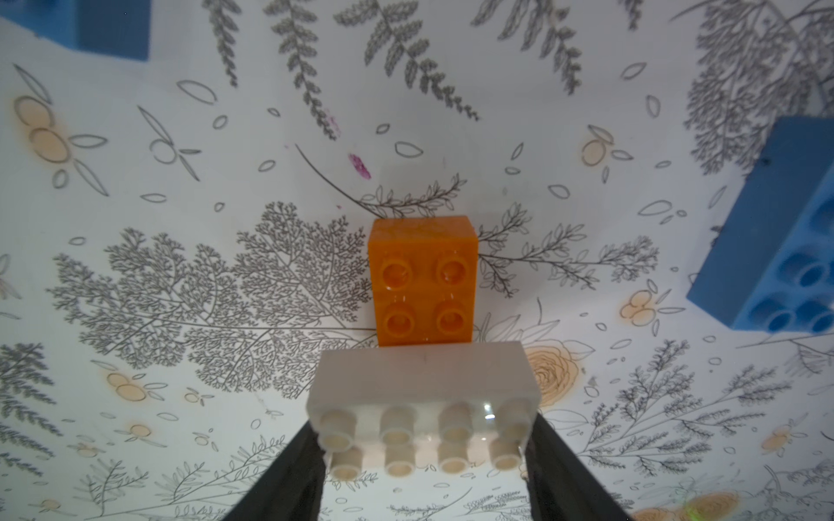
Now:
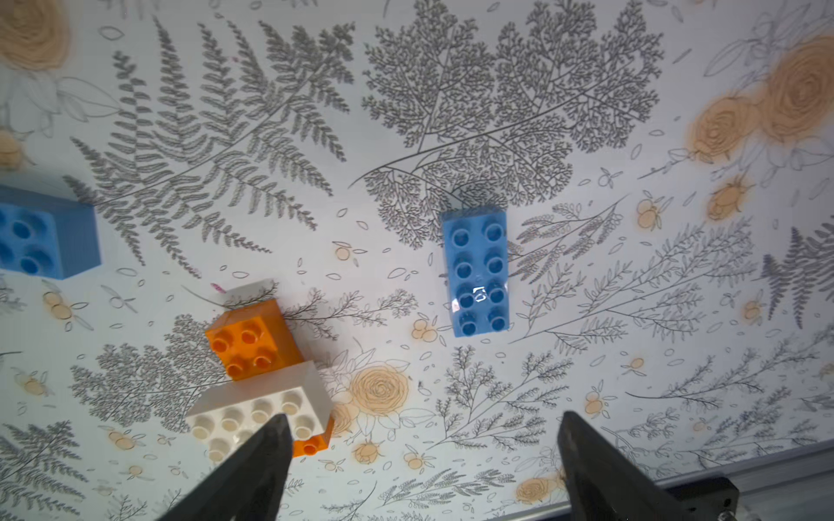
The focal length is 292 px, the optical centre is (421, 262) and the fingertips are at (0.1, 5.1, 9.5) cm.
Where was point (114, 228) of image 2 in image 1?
out of view
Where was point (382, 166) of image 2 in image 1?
out of view
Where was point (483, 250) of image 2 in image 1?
out of view
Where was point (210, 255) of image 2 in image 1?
[367, 96]
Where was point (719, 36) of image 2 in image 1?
out of view
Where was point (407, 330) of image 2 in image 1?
[618, 302]
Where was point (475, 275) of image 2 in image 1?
out of view
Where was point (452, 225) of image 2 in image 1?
out of view
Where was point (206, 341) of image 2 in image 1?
[312, 259]
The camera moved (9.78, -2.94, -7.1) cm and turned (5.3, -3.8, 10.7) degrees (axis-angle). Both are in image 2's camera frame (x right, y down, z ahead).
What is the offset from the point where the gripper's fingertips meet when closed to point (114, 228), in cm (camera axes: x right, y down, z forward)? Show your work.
Match in image 1: out of view, so can't triangulate
Estimated depth: about 15.0 cm
Right of the camera = (x - centre x) * depth / focal length = (114 - 421) * 15.0 / 292 = -15.8 cm
Down from the camera = (y - centre y) * depth / focal length = (228 - 262) * 15.0 / 292 = -1.7 cm
Offset = (right, down, depth) - fingertips = (-15.8, -1.7, 15.0) - (0.1, 5.1, 9.5) = (-15.9, -6.8, 5.5) cm
Between the fingers? no
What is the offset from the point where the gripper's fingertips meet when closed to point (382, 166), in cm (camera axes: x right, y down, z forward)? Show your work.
Match in image 1: out of view, so can't triangulate
Estimated depth: about 14.8 cm
Right of the camera: about -1.9 cm
Down from the camera: about -4.5 cm
Offset = (right, down, depth) - fingertips = (-1.9, -4.5, 14.8) - (0.1, 5.1, 9.5) = (-2.0, -9.6, 5.3) cm
Between the fingers? no
